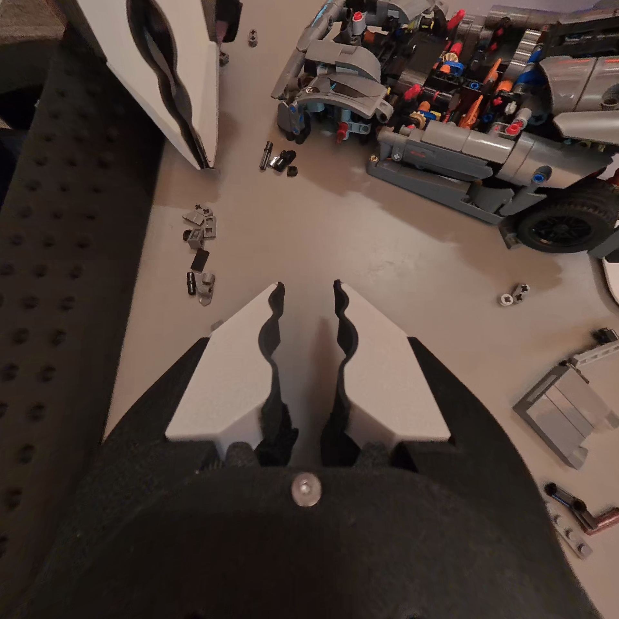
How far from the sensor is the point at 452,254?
0.18 meters

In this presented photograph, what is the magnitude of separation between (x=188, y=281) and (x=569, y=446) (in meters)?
0.25

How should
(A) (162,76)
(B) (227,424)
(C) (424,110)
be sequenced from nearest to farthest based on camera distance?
(B) (227,424), (A) (162,76), (C) (424,110)

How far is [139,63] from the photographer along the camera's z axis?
0.14 metres

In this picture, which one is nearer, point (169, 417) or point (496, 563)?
point (496, 563)

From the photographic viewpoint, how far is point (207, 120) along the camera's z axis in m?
0.17

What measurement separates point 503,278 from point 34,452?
306mm

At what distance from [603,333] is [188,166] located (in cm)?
31.5

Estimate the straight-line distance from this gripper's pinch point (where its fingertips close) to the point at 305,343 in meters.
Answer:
0.04

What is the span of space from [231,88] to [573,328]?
12.75 inches

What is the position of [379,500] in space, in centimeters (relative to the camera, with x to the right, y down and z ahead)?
(1.3, 3.5, 4.8)

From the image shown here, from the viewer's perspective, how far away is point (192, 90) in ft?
0.50

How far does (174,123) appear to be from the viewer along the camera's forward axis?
0.16m

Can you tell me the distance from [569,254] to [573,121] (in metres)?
0.10

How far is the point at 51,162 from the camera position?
0.626 feet

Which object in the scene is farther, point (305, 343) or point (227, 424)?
point (305, 343)

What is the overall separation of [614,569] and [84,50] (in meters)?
0.50

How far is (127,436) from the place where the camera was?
6.2 cm

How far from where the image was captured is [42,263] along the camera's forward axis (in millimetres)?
172

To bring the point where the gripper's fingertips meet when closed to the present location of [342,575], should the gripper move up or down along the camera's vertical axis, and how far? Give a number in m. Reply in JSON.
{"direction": "down", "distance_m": 0.055}

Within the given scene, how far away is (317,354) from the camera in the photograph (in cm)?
17.2

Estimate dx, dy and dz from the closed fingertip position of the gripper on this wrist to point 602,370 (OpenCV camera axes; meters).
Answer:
(0.183, 0.053, 0.010)

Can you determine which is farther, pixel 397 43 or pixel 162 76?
pixel 397 43

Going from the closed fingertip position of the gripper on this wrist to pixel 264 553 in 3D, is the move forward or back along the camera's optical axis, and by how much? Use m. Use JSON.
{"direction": "back", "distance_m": 0.111}

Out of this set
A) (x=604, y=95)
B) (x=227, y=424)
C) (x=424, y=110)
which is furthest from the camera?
(x=424, y=110)

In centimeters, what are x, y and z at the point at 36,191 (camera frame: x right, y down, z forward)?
(-19.5, -8.4, 18.5)

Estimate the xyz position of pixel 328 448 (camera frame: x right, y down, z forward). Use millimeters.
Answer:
(11, 84, 156)
